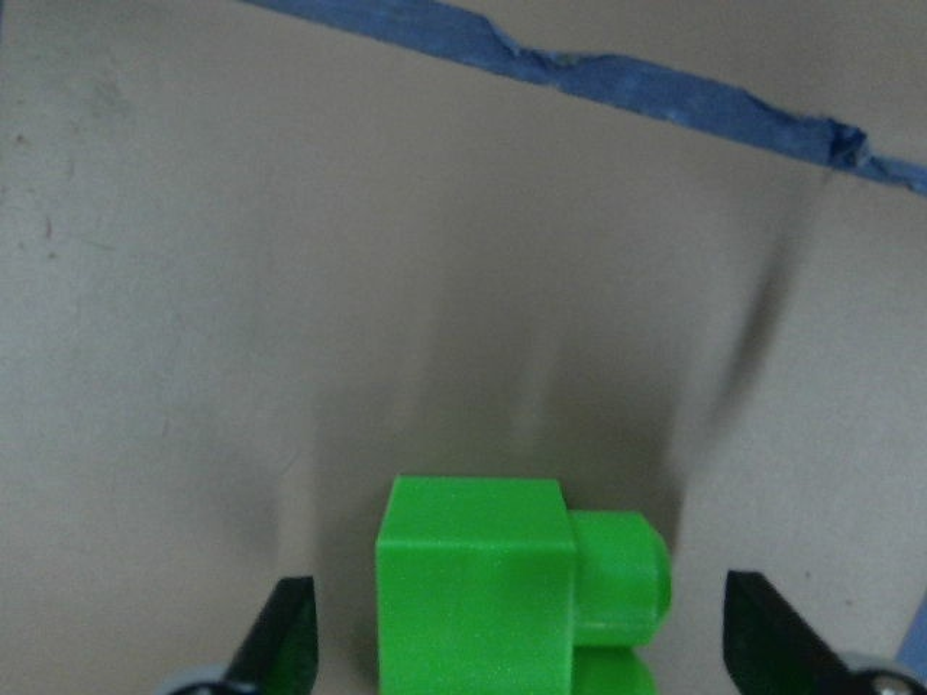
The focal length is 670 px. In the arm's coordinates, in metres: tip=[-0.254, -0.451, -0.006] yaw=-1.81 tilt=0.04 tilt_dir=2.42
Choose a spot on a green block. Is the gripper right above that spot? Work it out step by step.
Green block: at (500, 579)
Where the gripper would land: (516, 589)
Gap right in the image ≈ -0.005 m
Gap up in the image ≈ 0.019 m
Image right, in the arm's axes = (cos(yaw), sin(yaw)) = (cos(-1.81), sin(-1.81)) = (-0.237, -0.972)
Image up, in the arm's axes = (-sin(yaw), cos(yaw)) = (0.972, -0.237)
Move = gap right * image right + gap up * image up = -0.005 * (-0.237, -0.972) + 0.019 * (0.972, -0.237) = (0.020, 0.000) m
Target = tip + move = (-0.254, -0.451) + (0.020, 0.000) = (-0.234, -0.451) m
Length of the move = sqrt(0.020^2 + 0.000^2) = 0.02000 m
Lined up (within 0.02 m)? 0.02000 >= 0.02, so no
